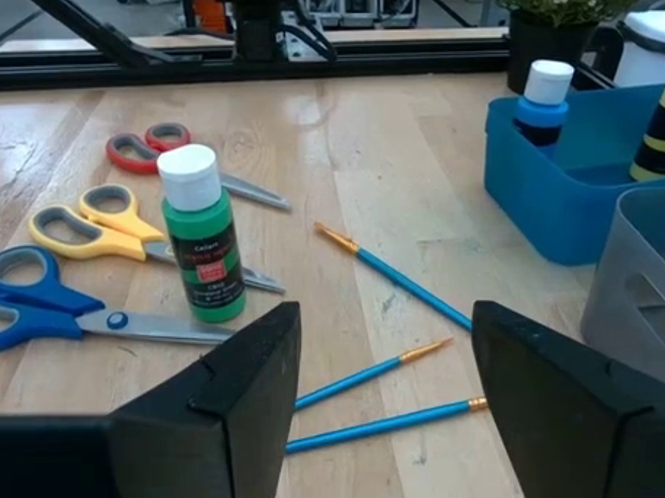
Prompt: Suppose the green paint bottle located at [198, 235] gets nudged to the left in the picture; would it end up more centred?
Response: no

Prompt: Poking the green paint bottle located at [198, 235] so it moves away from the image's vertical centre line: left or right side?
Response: right

